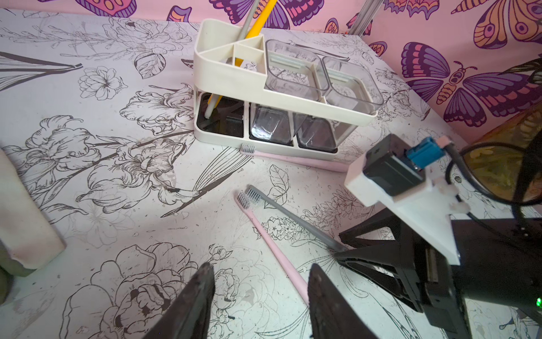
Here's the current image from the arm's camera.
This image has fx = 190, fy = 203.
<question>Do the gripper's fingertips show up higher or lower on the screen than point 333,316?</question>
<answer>higher</answer>
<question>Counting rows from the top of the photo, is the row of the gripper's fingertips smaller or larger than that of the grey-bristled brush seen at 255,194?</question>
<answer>larger</answer>
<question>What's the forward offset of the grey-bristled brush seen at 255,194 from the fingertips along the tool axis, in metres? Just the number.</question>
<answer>0.142</answer>
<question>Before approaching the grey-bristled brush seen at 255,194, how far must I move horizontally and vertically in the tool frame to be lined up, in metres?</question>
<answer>left by 0.009 / down by 0.054</answer>
